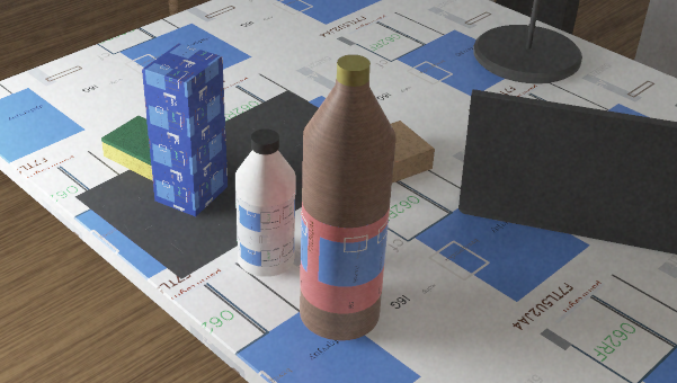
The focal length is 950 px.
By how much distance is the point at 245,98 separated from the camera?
4.565 feet

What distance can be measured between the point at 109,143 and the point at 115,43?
0.331 m

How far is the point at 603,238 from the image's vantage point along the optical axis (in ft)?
3.803

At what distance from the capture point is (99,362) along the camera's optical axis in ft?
5.860

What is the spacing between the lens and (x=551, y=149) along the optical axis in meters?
1.055

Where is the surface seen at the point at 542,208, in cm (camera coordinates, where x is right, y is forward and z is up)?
(24.2, 114.4, -2.1)

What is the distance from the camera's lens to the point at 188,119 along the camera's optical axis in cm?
108.1

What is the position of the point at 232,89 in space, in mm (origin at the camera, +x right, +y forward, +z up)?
(-157, 1410, 151)

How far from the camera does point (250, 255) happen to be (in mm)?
1071

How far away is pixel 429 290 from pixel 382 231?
16.3cm

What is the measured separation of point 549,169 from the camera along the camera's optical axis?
1.083m

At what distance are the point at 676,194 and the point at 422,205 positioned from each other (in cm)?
30.0

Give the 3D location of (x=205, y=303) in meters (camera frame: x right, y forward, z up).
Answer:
(-0.147, 1.047, -0.124)

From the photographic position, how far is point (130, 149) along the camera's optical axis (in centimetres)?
122.4

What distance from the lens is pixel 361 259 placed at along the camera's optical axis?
3.105ft
